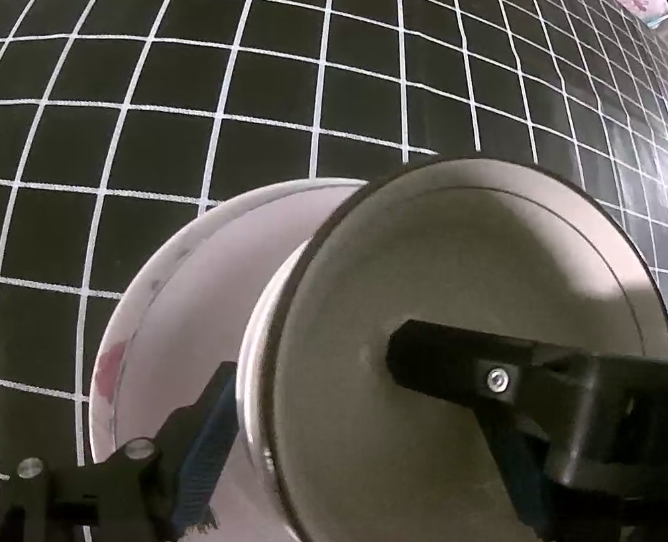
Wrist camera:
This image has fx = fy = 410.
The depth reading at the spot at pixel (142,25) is 17.6 cm.
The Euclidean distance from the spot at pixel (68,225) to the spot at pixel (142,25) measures 11.8 cm.
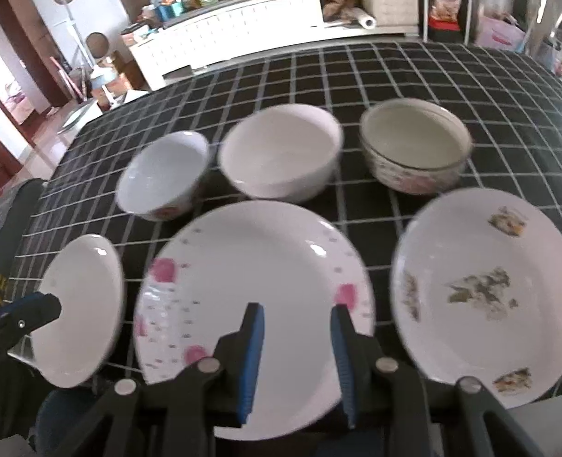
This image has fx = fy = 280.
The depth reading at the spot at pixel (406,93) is 33.7 cm.
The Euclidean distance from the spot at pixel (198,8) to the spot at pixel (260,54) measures 48.3 cm.
